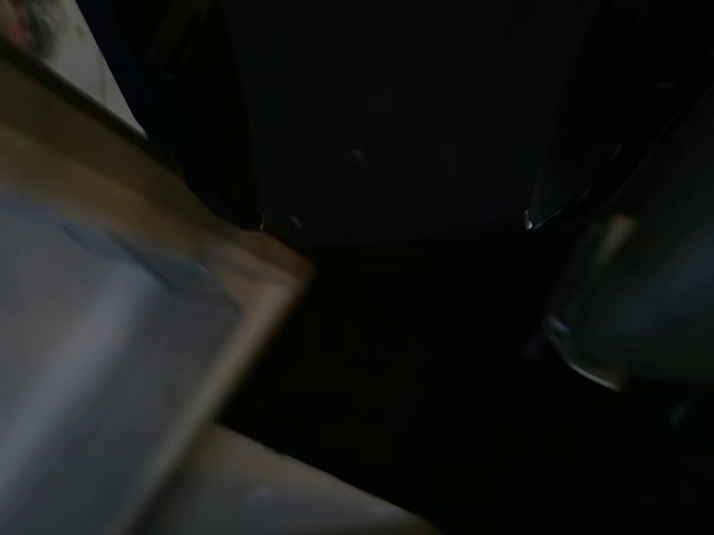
Tell me how far into the scene the point at (144, 77) sits, measured from the camera. A rough figure will do. Tell me briefly.
The point at (144, 77) lies at roughly 7 cm from the camera.
quick q: the point at (172, 48) under 10 cm from the cam?
Yes
distance camera the point at (166, 17)
A rough figure will do. Tell me briefly.
The point at (166, 17) sits 6 cm from the camera.
What is the distance between the point at (585, 205) and the point at (144, 77), measured point to point? A rough figure will do. Tell me briefly.
The estimated distance from the point at (144, 77) to the point at (585, 205) is 8 cm.
Tell me the distance between the point at (659, 86) and the point at (172, 48). A rough figure will do. Tell me briefly.
Going straight from the point at (659, 86) to the point at (172, 48) covers 7 cm.
